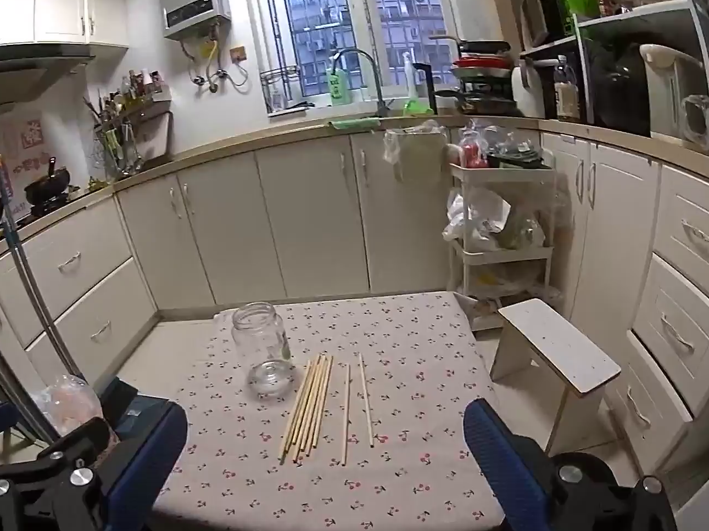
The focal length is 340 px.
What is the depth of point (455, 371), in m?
0.491
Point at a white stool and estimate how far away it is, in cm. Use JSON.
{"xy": [534, 331], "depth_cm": 77.9}
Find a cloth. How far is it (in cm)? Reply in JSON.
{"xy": [412, 496], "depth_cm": 32.8}
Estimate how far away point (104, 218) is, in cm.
127.4
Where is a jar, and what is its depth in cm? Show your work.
Location: (260, 333)
Endpoints: (239, 356), (287, 341)
Size in pixels = √((287 - 239)² + (356 - 341)²) = 50 px
Actual size ≈ 7.9 cm
Distance = focal length × actual size / size in pixels = 340 × 7.9 / 50 = 53.7 cm
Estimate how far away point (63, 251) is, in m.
1.043
